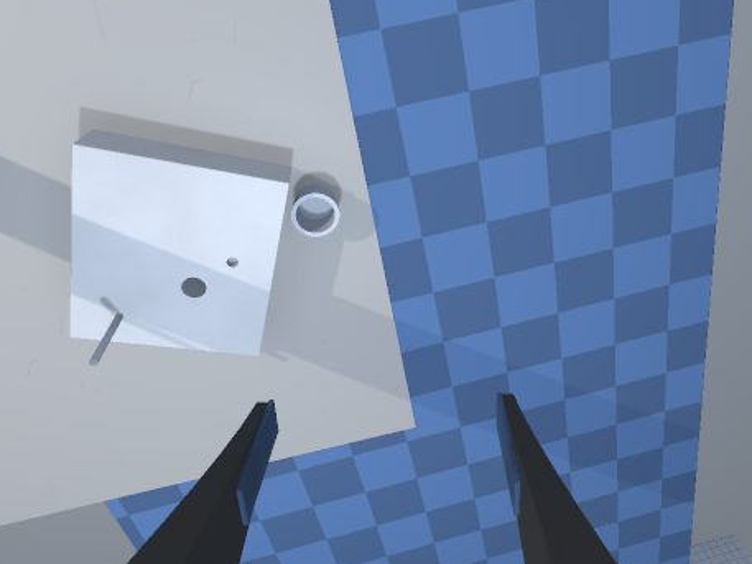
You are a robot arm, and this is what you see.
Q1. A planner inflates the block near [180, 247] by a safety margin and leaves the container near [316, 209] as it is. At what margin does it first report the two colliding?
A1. 5 millimetres.

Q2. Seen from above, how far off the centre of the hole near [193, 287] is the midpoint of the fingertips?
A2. 155 millimetres.

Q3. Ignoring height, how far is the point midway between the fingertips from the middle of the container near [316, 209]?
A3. 68 millimetres.

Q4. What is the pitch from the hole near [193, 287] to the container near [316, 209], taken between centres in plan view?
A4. 98 millimetres.

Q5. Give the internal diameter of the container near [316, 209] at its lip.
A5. 28 millimetres.

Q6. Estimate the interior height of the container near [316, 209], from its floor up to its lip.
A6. 20 millimetres.

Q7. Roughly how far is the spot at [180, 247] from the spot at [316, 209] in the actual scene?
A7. 98 millimetres.

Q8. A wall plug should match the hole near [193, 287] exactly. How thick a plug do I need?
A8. 17 millimetres.

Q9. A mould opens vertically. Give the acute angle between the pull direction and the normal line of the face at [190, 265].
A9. 0 degrees.

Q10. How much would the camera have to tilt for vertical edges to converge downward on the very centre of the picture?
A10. 31 degrees.

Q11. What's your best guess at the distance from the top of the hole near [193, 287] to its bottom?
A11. 24 millimetres.

